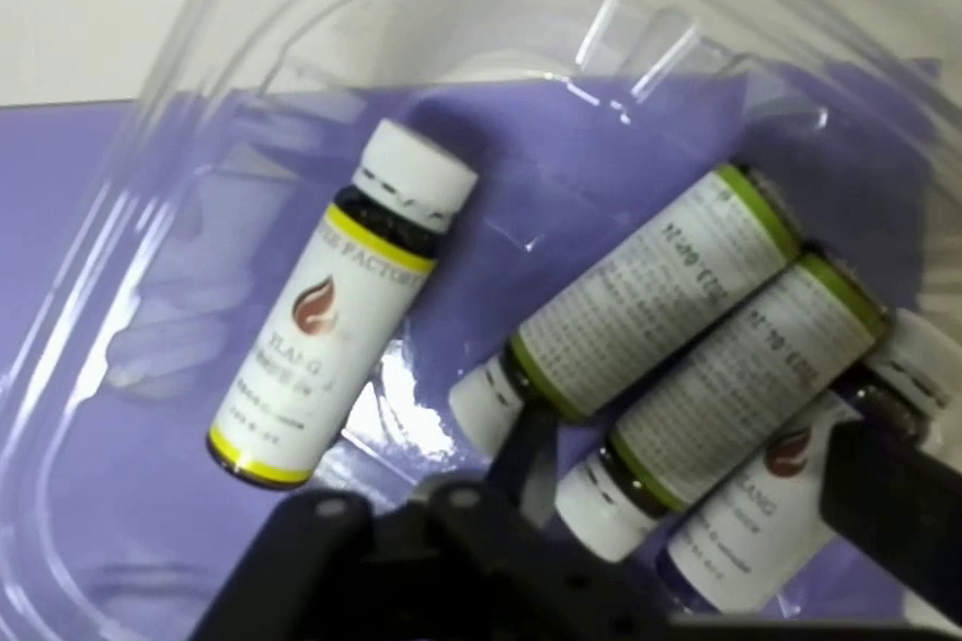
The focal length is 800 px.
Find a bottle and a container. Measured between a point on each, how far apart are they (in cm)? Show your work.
Bottle: pixel (365, 264), depth ≈ 15.0 cm
Container: pixel (599, 70), depth ≈ 16.8 cm
Difference in the image plane ≈ 6.2 cm
Depth difference = 16.8 - 15.0 = 1.8 cm
Total distance = √(difference in the image plane² + depth difference²) = √(6.2² + 1.8²) = 6.5 cm
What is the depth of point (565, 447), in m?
0.179
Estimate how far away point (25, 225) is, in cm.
17.6
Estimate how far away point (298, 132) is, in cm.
17.1
